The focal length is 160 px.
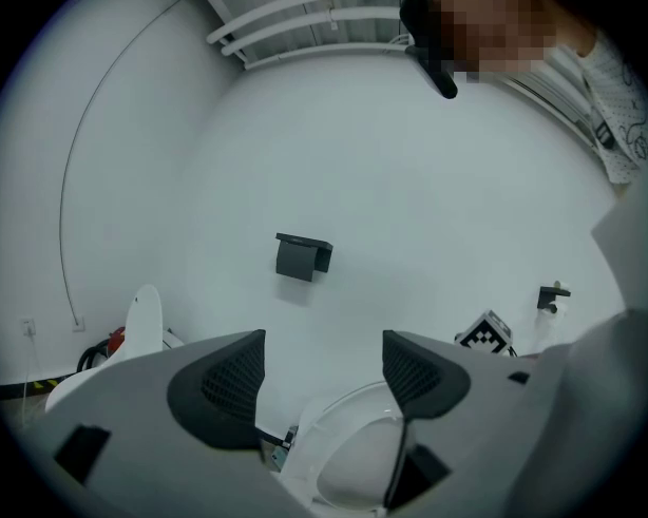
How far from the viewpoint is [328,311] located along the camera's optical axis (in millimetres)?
551

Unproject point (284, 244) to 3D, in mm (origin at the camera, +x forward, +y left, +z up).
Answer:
(491, 125, 46)

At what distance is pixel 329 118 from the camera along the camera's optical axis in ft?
1.977

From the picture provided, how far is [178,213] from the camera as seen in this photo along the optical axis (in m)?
0.784

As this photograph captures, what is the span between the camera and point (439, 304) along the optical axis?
46.9 centimetres

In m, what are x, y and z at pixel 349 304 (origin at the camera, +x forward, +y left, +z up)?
(0.537, -0.089, -0.158)

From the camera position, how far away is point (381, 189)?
53.6 cm

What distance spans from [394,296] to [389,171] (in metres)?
0.462

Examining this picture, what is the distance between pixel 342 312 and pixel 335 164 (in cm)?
57.2

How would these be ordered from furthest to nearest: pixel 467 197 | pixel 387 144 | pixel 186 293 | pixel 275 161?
pixel 186 293 > pixel 275 161 > pixel 387 144 > pixel 467 197

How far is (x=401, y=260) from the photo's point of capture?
19.99 inches

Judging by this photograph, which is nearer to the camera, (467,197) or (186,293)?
(467,197)

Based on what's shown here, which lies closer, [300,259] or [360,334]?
[300,259]

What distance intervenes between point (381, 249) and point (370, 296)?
166 mm

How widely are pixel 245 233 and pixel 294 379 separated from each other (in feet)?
2.131

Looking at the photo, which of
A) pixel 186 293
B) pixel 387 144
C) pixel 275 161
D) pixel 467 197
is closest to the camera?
pixel 467 197

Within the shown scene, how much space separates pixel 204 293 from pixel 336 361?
0.694m

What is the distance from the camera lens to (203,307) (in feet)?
2.239

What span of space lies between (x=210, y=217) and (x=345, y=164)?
705mm

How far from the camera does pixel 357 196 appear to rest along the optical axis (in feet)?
1.817

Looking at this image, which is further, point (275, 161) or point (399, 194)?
point (275, 161)

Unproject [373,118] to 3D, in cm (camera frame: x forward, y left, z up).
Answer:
(55.9, -22.2, 63.2)

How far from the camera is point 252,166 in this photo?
0.670 metres
